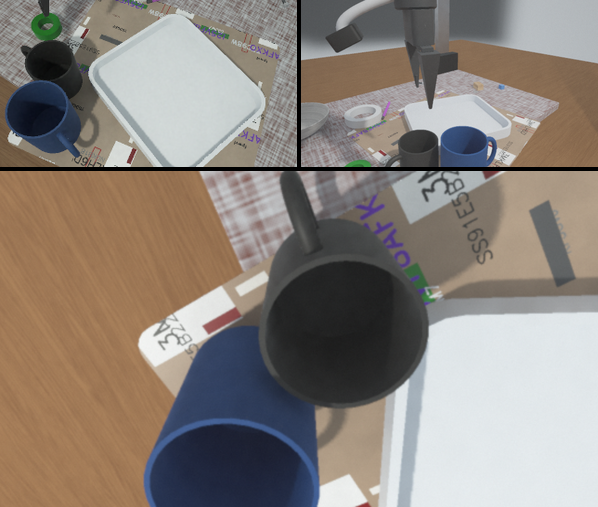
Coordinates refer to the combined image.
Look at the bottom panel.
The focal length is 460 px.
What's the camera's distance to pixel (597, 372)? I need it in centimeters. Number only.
31.9
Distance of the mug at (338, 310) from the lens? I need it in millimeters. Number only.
298
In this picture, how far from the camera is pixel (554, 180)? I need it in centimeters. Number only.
26.9
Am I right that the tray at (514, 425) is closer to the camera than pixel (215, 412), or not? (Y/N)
N
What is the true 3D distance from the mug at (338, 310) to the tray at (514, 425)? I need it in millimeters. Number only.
158
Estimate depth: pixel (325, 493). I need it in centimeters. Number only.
36.9
